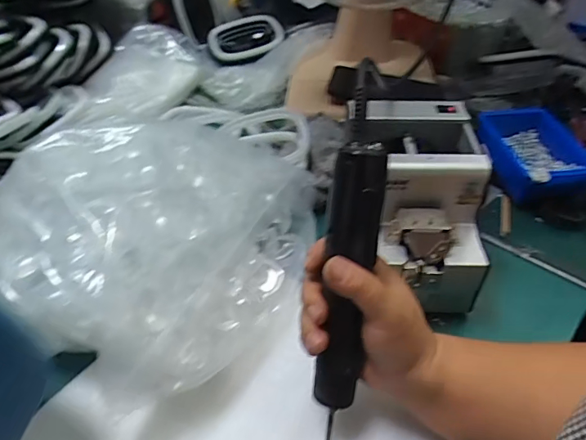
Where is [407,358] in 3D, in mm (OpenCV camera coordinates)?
(81, 97, 328)

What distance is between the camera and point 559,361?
0.366 metres

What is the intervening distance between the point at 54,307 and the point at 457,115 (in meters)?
0.419

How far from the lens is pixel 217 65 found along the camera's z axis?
852 millimetres

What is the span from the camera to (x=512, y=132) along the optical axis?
2.260 ft

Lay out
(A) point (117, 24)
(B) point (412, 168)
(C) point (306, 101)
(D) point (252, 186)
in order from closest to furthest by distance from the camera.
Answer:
(B) point (412, 168)
(D) point (252, 186)
(C) point (306, 101)
(A) point (117, 24)

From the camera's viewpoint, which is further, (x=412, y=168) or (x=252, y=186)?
(x=252, y=186)

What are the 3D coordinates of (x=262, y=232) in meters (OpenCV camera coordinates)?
(-0.033, 0.014, 0.517)

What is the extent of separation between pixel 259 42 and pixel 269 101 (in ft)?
0.531

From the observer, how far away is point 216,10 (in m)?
0.988

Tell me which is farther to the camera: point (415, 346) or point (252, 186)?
point (252, 186)

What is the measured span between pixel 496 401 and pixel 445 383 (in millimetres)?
38

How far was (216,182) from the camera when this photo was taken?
0.482 m

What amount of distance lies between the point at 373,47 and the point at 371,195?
70.3cm

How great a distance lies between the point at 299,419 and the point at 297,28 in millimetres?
741

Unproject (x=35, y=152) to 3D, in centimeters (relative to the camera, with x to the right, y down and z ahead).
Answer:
(-23.4, -6.1, 42.9)

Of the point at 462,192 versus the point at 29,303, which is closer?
the point at 29,303

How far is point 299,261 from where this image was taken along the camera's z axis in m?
0.508

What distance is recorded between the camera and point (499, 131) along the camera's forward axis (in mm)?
687

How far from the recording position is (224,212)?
0.469m

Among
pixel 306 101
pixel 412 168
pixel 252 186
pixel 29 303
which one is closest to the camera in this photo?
pixel 29 303

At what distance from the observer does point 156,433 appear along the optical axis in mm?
387

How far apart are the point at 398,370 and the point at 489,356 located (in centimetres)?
7.8
